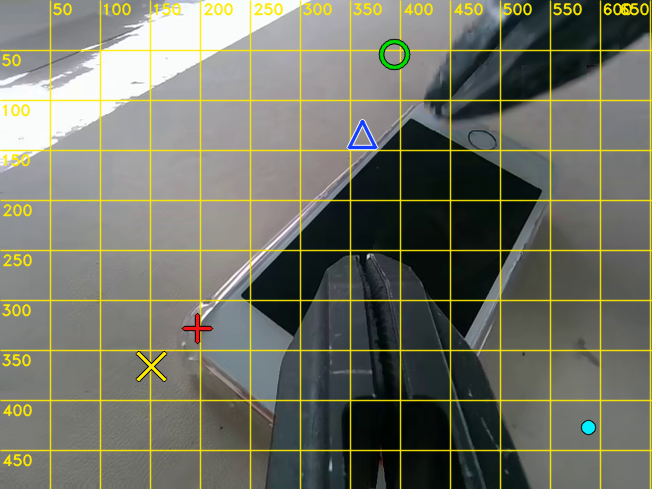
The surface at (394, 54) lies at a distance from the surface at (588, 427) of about 168 mm.
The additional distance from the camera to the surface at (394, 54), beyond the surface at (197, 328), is 97 mm.
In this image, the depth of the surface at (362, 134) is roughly 153 mm.
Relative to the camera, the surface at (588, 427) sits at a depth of 102 mm.
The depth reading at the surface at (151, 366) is 92 mm.
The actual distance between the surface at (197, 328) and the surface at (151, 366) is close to 13 mm.
